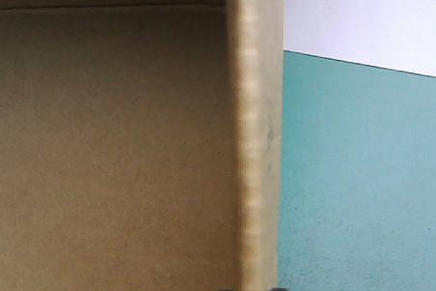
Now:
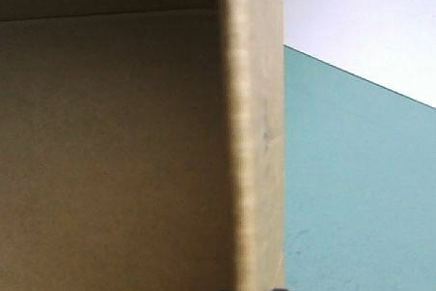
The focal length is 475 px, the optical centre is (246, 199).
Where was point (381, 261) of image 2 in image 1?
[363, 204]
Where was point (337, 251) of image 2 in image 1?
[324, 203]
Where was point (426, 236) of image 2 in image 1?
[403, 178]
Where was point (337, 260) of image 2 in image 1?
[325, 210]
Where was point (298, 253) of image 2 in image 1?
[292, 209]
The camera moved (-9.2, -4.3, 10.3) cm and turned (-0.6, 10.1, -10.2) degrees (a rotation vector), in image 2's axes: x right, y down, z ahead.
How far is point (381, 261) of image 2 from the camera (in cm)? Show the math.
In image 1: (363, 204)
Lens distortion: small
Without the rotation = (363, 204) rotated by (0.6, -10.1, 10.2) degrees = (275, 212)
Parallax in x = 275 - 381 = -106 px
Pixels from centre = 275 - 246 = 29 px
Depth = (focal length · move right - pixels from centre · move ahead) / parallax = (475 · (-9.2) - 29 · 10.3) / (-106) = (-4370 - 298.7) / (-106) = -4668.7 / (-106) = 44.0 cm
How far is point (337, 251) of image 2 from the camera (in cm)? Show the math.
In image 1: (324, 203)
Lens distortion: small
Without the rotation = (324, 203) rotated by (0.6, -10.1, 10.2) degrees = (239, 204)
Parallax in x = 239 - 337 = -98 px
Pixels from centre = 239 - 246 = -7 px
Depth = (focal length · move right - pixels from centre · move ahead) / parallax = (475 · (-9.2) - (-7) · 10.3) / (-98) = (-4370 - (-72.1)) / (-98) = -4297.9 / (-98) = 43.9 cm
